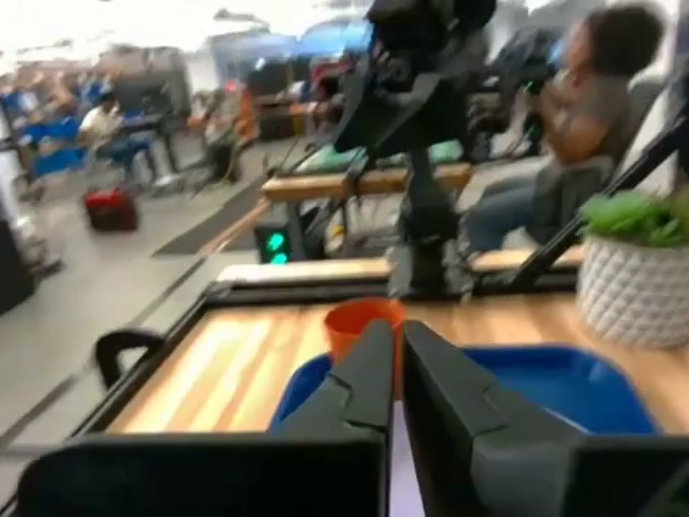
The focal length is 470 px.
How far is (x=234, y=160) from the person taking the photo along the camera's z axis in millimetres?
5352

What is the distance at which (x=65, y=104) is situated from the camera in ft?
16.645

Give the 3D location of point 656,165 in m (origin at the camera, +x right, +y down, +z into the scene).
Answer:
(0.407, -0.121, 0.584)

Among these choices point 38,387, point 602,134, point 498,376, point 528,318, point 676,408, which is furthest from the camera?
point 38,387

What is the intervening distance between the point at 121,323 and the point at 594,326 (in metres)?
2.703

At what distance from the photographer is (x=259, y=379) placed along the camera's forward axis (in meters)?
0.561

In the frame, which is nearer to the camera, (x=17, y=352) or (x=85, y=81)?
(x=17, y=352)

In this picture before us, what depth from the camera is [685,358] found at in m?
0.492

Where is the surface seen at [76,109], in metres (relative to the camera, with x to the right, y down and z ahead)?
(-2.875, -1.599, 5.106)

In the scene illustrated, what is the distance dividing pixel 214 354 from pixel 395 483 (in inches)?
13.02

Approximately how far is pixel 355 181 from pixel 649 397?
1326 millimetres

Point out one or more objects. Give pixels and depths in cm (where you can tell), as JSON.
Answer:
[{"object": "cup", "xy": [350, 323]}, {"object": "seated person", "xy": [592, 86]}, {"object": "potted plant", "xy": [642, 279], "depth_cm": 48.6}, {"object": "tray", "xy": [577, 381], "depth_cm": 48.0}]

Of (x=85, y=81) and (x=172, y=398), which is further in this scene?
(x=85, y=81)

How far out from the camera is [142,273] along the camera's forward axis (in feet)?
11.198

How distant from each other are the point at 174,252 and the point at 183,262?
0.287 meters

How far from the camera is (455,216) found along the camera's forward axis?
661 millimetres

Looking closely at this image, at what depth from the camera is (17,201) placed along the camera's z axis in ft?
12.897

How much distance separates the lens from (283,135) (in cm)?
522.2
